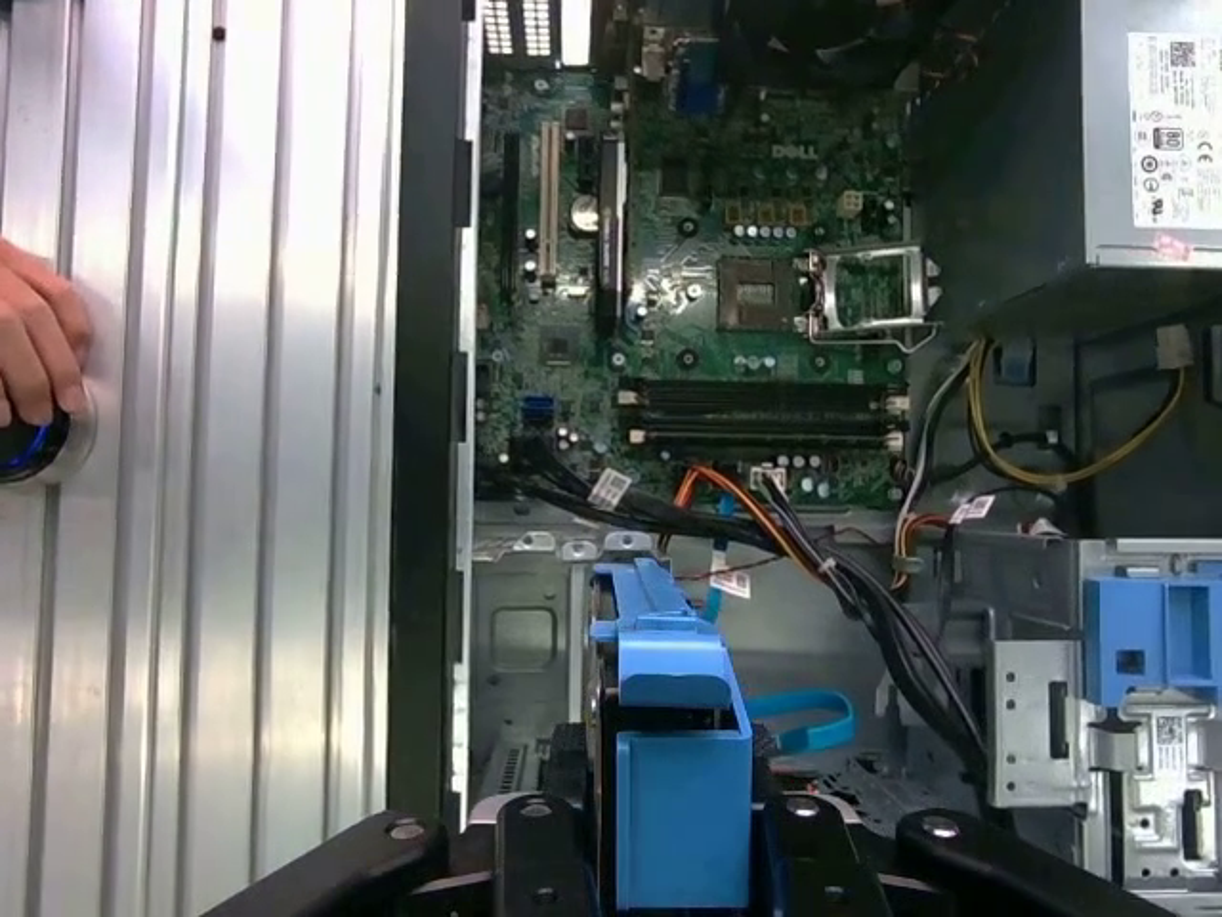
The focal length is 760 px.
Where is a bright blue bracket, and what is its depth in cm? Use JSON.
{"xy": [680, 782], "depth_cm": 11.6}
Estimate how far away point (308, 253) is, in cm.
43.4
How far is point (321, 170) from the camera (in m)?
0.437
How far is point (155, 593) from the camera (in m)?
0.421
